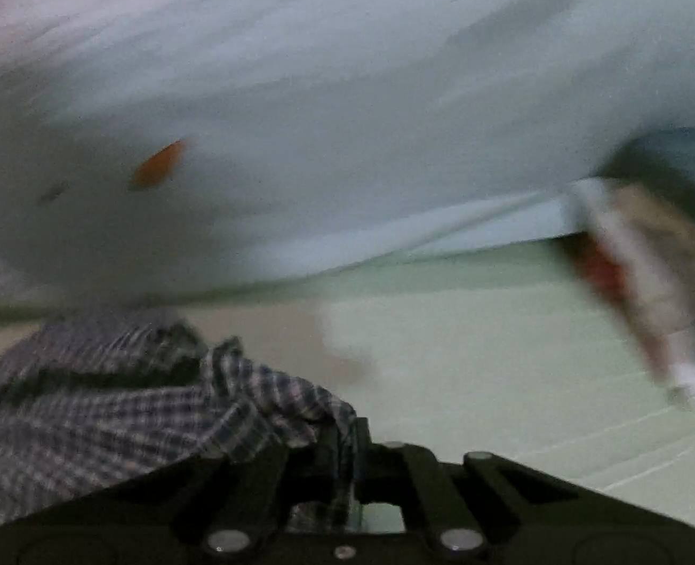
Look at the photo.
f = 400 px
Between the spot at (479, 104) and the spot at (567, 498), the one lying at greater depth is the spot at (479, 104).
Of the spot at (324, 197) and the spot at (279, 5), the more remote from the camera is the spot at (324, 197).
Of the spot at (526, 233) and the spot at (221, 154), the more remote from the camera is the spot at (526, 233).
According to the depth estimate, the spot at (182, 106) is 266 mm from the camera.
